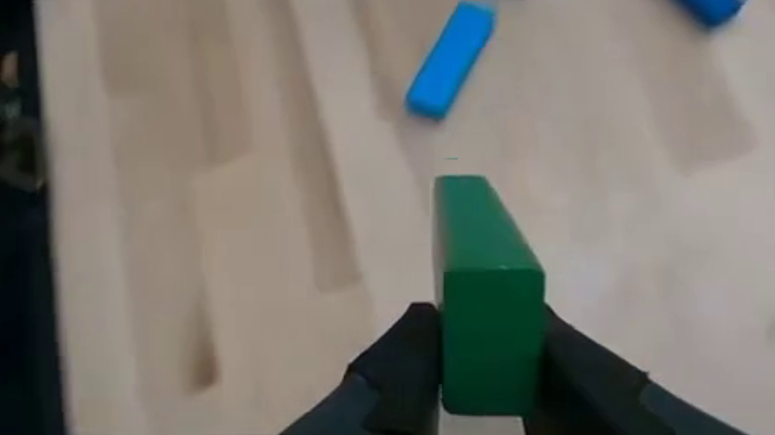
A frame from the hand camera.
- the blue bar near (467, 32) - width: 2.6 cm
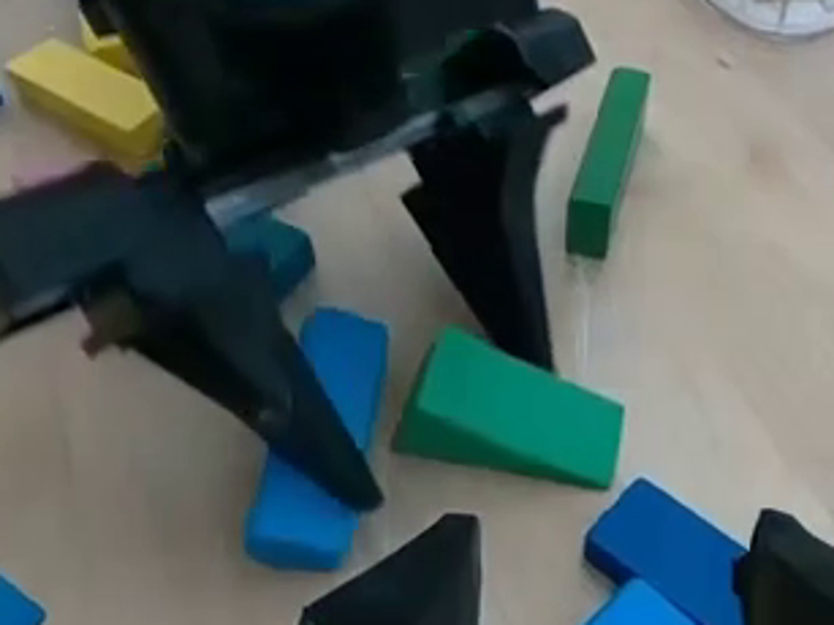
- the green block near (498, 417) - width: 3.1 cm
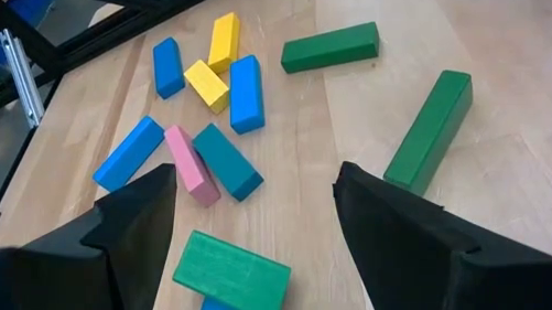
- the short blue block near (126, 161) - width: 2.6 cm
